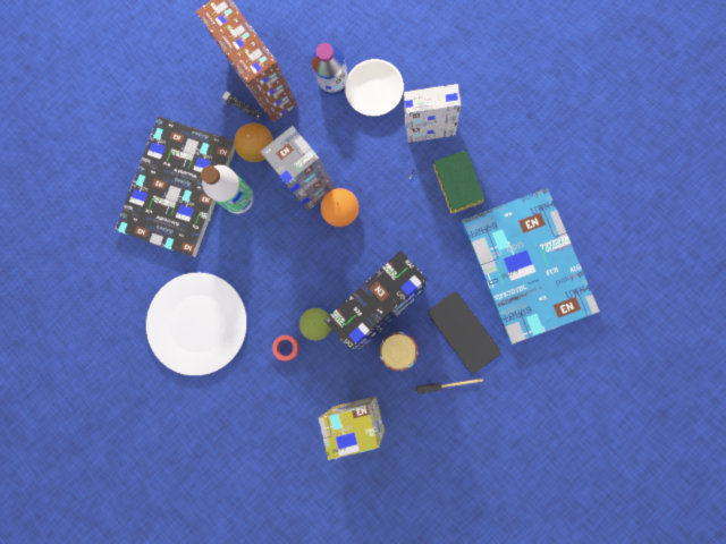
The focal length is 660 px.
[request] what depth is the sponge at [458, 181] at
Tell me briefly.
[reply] Looking through the camera, the sponge at [458, 181] is about 122 centimeters away.
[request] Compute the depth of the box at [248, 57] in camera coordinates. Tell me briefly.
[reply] The box at [248, 57] lies at roughly 110 centimeters from the camera.
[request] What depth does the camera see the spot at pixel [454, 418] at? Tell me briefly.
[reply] From the viewpoint of this photo, the spot at pixel [454, 418] is 121 centimeters away.
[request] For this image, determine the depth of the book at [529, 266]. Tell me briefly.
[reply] The camera sees the book at [529, 266] at a depth of 120 centimeters.
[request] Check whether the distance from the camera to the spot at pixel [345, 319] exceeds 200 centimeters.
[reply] No
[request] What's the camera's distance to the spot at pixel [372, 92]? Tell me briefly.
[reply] The depth of the spot at pixel [372, 92] is 128 centimeters.
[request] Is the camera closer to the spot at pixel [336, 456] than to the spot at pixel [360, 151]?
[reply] Yes
